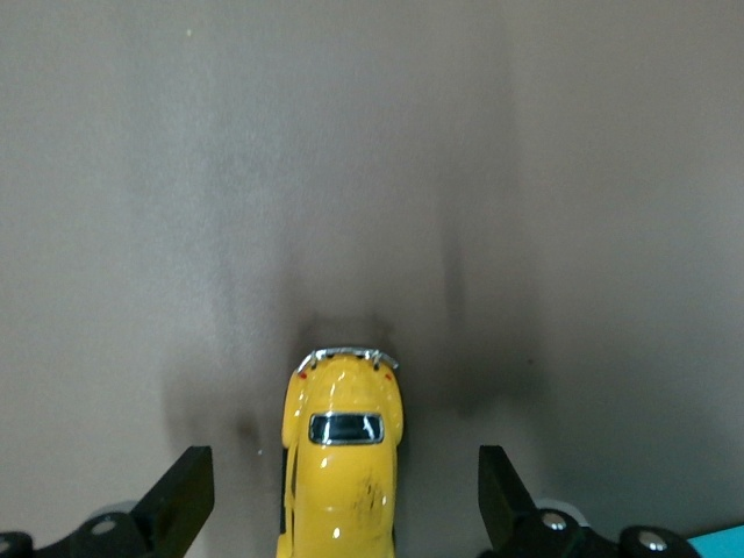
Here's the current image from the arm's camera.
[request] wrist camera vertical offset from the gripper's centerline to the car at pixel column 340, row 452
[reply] 9 mm up
